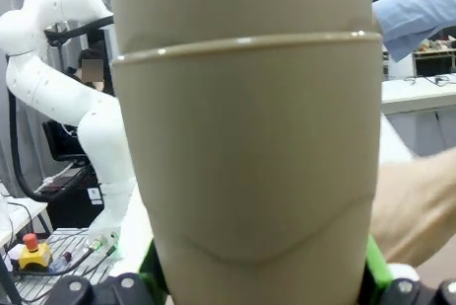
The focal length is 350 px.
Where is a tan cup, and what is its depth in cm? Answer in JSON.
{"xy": [252, 132], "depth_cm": 6.2}
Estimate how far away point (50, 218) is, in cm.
230.0
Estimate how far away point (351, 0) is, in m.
0.066
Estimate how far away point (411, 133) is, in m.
3.532
